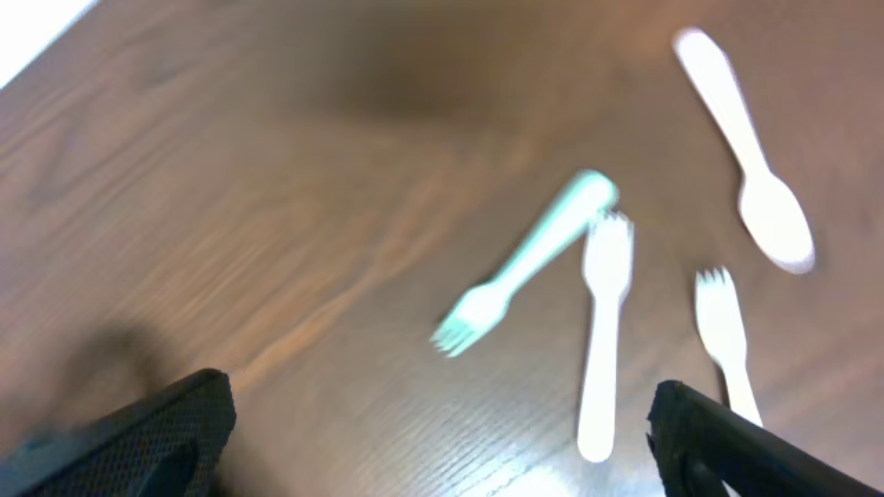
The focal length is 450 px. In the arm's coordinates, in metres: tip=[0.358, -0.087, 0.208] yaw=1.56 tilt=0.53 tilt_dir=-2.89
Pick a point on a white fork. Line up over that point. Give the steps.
White fork: at (605, 256)
Where the gripper would land: (487, 324)
Gap right in the image ≈ 0.080 m
Gap up in the image ≈ 0.046 m
Image right, in the arm's axes = (cos(yaw), sin(yaw)) = (cos(1.56), sin(1.56)) = (0.011, 1.000)
Image up, in the arm's axes = (-sin(yaw), cos(yaw)) = (-1.000, 0.011)
Move = gap right × image right + gap up × image up = 0.080 × (0.011, 1.000) + 0.046 × (-1.000, 0.011) = (-0.045, 0.081) m
Goal = tip + move = (0.358, -0.087) + (-0.045, 0.081) = (0.313, -0.006) m
Distance to move = √((-0.045)² + 0.081²) = 0.093 m
Lined up before the move (within 0.02 m)? 0.093 ≥ 0.02, so no
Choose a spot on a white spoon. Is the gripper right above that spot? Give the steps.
White spoon: at (775, 221)
Where the gripper would land: (487, 324)
Gap right in the image ≈ 0.185 m
Gap up in the image ≈ 0.068 m
Image right, in the arm's axes = (cos(yaw), sin(yaw)) = (cos(1.56), sin(1.56)) = (0.011, 1.000)
Image up, in the arm's axes = (-sin(yaw), cos(yaw)) = (-1.000, 0.011)
Move = gap right × image right + gap up × image up = 0.185 × (0.011, 1.000) + 0.068 × (-1.000, 0.011) = (-0.066, 0.186) m
Goal = tip + move = (0.358, -0.087) + (-0.066, 0.186) = (0.292, 0.099) m
Distance to move = √((-0.066)² + 0.186²) = 0.197 m
Lined up (within 0.02 m)? 0.197 ≥ 0.02, so no
